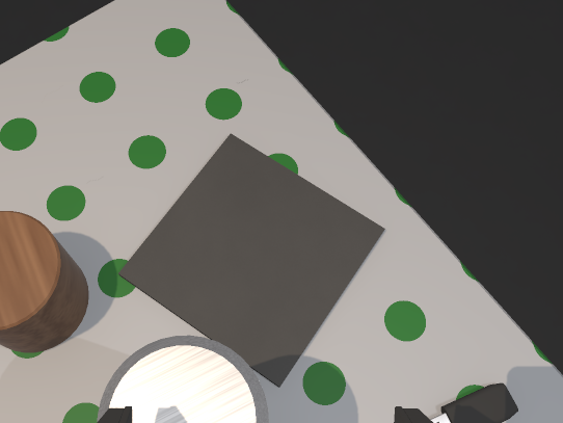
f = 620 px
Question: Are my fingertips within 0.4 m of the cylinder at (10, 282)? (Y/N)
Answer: Y

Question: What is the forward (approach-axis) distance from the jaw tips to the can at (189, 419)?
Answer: 0.020 m

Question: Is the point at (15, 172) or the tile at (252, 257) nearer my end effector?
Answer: the tile at (252, 257)

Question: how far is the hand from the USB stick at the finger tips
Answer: 0.184 m

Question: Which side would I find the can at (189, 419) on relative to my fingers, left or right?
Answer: left

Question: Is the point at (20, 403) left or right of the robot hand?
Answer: left

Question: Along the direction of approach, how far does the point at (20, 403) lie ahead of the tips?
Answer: 0.146 m

